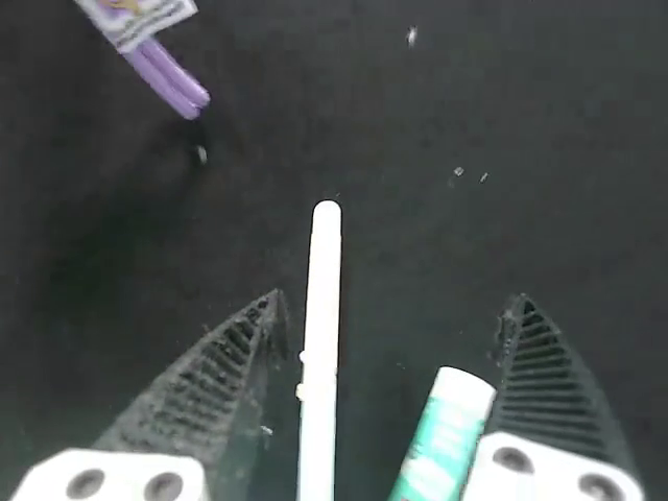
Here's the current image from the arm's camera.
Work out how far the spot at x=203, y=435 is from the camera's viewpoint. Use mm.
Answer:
86
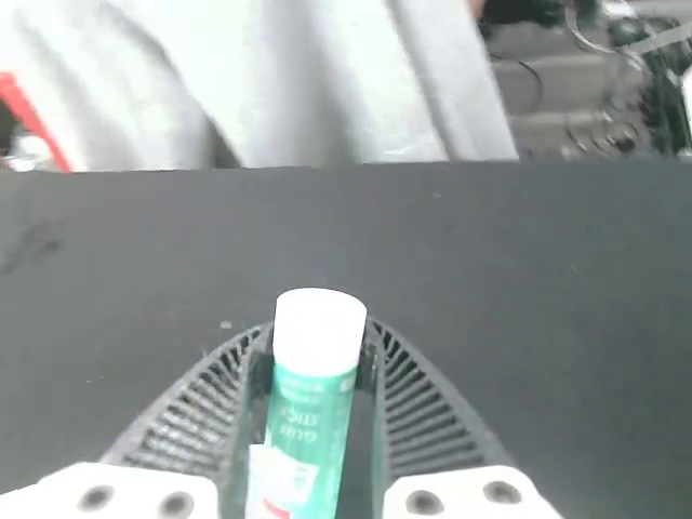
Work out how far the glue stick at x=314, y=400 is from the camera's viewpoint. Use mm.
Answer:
119
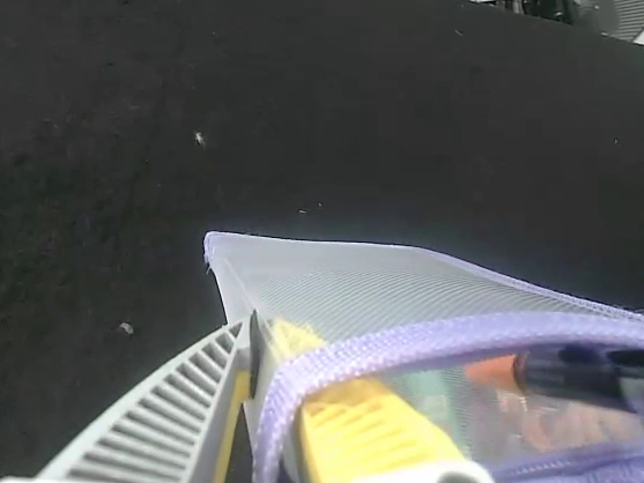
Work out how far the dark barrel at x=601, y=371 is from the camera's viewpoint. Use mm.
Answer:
124
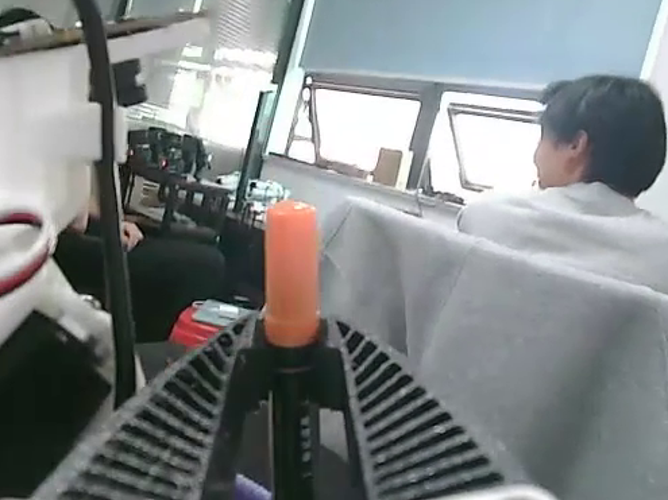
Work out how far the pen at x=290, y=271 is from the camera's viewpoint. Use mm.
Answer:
128
